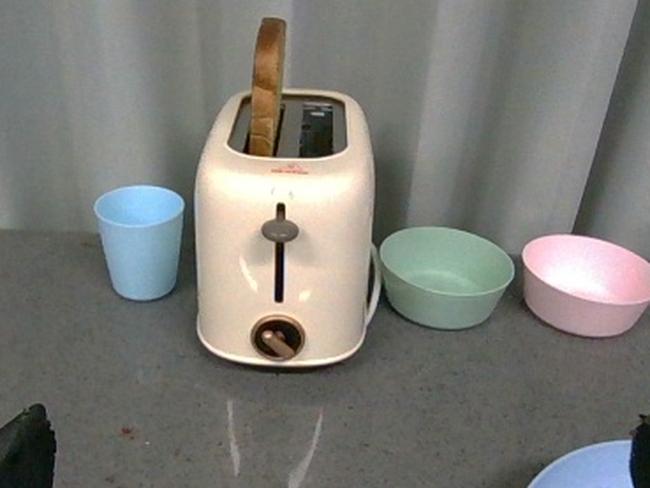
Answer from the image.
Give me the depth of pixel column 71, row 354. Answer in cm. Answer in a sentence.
Looking through the camera, pixel column 71, row 354 is about 55.6 cm away.
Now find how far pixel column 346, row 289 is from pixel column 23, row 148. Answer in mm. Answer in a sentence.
The actual distance between pixel column 23, row 148 and pixel column 346, row 289 is close to 402 mm.
